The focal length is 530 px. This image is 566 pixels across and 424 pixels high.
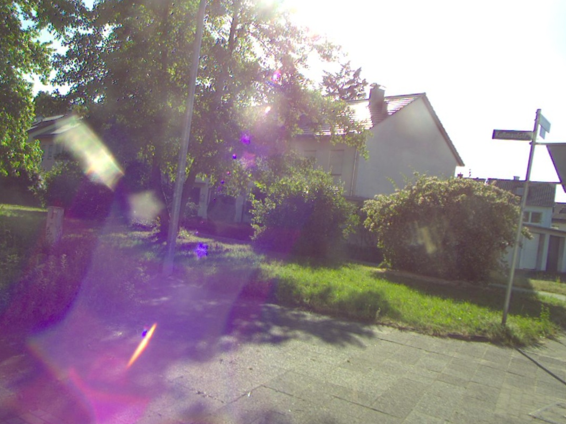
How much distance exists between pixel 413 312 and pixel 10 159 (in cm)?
2194

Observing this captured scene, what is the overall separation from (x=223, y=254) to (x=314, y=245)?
515 centimetres

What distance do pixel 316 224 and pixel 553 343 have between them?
9.34 metres

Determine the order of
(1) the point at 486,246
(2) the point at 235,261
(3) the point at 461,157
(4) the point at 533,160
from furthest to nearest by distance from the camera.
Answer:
(3) the point at 461,157 > (1) the point at 486,246 > (2) the point at 235,261 > (4) the point at 533,160

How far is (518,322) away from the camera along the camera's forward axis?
9.70m

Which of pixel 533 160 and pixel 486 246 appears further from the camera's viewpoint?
pixel 486 246

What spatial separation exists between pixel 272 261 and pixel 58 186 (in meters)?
15.1

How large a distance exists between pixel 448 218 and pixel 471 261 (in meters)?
1.39

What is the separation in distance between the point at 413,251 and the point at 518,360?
8.78 metres

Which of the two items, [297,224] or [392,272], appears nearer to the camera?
[392,272]

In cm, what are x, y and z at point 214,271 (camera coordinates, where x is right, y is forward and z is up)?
(-135, 1016, -112)

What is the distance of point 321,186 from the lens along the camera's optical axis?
1798 cm

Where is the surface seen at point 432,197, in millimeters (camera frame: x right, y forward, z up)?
(4224, 16037, 418)

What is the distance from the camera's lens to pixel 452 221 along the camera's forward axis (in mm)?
15609

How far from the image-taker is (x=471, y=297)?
13.0 meters

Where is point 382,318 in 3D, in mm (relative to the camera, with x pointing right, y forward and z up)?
(1487, 8408, -1583)

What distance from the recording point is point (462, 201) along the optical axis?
15.0m

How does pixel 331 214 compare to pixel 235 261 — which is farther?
pixel 331 214

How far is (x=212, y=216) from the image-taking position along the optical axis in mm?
32728

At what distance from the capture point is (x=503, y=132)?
29.4 ft

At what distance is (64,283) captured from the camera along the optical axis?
18.0 feet

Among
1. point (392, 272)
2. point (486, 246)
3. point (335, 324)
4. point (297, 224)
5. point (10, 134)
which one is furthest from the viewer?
point (10, 134)

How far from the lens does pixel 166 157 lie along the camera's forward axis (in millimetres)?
14157
